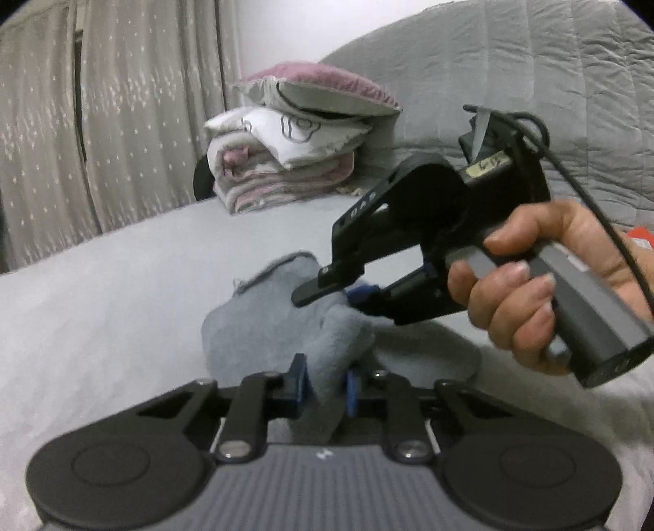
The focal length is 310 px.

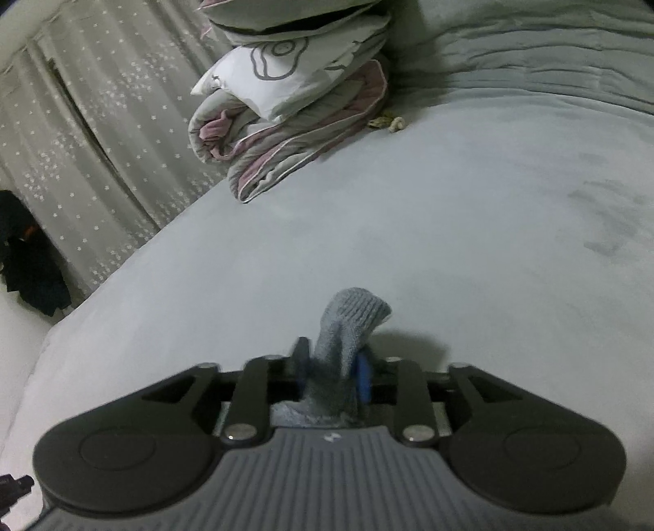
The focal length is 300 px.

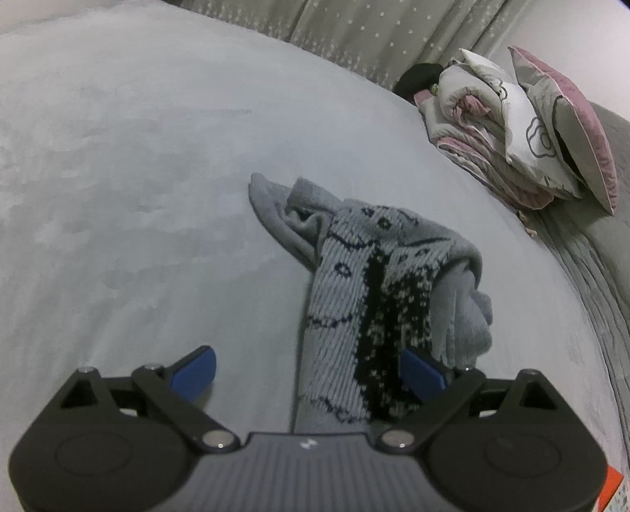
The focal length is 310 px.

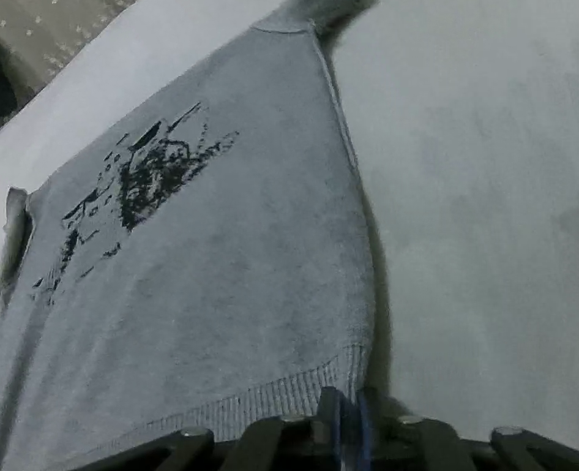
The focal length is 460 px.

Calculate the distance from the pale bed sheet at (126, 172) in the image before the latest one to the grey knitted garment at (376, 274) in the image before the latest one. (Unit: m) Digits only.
0.23
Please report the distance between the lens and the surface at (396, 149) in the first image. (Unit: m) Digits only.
0.90
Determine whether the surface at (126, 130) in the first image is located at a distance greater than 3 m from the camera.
no
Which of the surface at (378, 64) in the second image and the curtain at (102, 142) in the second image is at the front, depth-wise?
surface at (378, 64) in the second image
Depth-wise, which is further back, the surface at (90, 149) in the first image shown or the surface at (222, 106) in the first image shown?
surface at (222, 106) in the first image shown
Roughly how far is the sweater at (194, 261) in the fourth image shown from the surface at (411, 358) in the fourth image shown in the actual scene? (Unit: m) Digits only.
0.13
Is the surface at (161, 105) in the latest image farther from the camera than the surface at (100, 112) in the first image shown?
no
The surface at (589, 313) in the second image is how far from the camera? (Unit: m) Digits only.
0.12
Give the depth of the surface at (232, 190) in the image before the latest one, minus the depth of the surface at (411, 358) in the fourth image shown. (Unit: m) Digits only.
0.12
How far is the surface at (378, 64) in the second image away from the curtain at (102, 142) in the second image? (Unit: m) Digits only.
1.96
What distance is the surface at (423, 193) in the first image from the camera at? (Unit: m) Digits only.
0.16
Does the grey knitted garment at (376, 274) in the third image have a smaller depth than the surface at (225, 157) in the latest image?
yes
